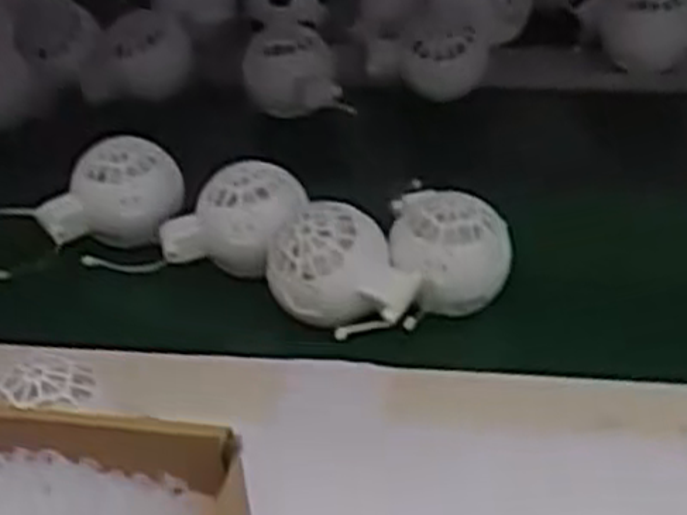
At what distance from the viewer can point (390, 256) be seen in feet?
1.791

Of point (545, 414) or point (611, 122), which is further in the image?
point (611, 122)

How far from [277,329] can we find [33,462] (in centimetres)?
16.6

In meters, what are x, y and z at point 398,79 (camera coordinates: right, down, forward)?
(0.039, -0.126, 0.776)

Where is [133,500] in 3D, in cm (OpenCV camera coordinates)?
(-8.3, 9.5, 42.7)

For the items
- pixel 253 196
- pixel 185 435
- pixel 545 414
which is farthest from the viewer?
pixel 253 196

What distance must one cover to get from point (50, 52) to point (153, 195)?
25.1 centimetres

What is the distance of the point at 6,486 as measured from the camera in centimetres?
43.2

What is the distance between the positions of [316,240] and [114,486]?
6.56 inches

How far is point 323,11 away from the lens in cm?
85.1

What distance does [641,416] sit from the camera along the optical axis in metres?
0.487

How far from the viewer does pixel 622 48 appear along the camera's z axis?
73.2 centimetres

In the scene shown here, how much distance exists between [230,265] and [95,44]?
0.261 m

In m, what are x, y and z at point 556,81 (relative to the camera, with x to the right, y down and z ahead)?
(0.146, -0.121, 0.748)

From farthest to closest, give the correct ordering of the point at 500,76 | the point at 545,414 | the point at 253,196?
1. the point at 500,76
2. the point at 253,196
3. the point at 545,414

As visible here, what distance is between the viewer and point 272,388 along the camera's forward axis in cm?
51.9

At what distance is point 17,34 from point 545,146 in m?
0.387

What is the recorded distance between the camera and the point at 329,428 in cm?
50.0

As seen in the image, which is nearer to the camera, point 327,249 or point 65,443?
point 65,443

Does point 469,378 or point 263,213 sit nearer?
point 469,378

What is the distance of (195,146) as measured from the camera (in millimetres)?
790

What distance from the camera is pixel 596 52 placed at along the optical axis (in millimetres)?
745

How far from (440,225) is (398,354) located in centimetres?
7.1
